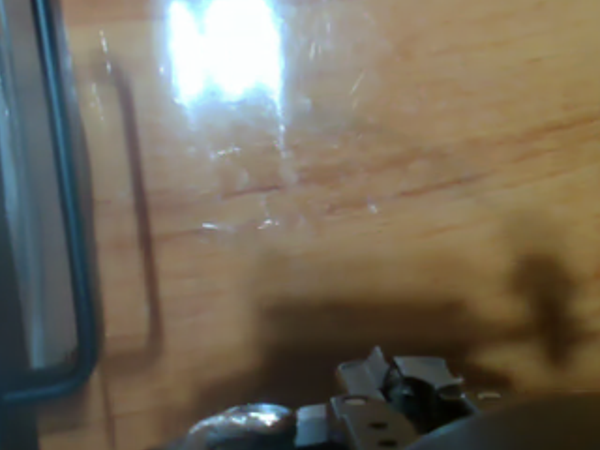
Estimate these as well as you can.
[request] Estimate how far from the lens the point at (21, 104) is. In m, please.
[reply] 0.270 m.
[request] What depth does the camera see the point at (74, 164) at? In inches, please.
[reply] 9.2 in.
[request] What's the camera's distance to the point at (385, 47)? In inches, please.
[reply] 15.6 in.
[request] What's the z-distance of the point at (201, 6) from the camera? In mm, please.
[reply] 391 mm.
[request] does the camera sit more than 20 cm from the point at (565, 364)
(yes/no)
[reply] Yes.
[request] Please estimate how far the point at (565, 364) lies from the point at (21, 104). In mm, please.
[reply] 277 mm.
